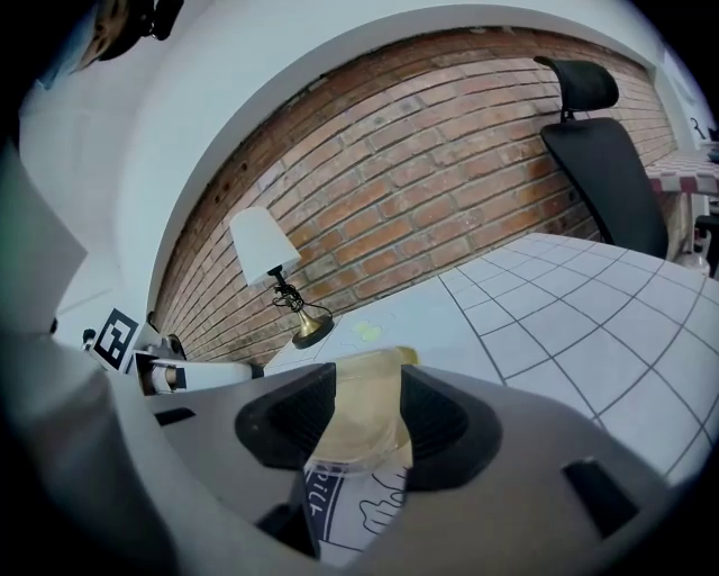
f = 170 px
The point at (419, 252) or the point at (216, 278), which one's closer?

point at (419, 252)

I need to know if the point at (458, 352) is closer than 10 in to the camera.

Yes.

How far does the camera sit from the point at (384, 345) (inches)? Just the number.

10.6

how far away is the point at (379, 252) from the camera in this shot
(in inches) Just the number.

18.4

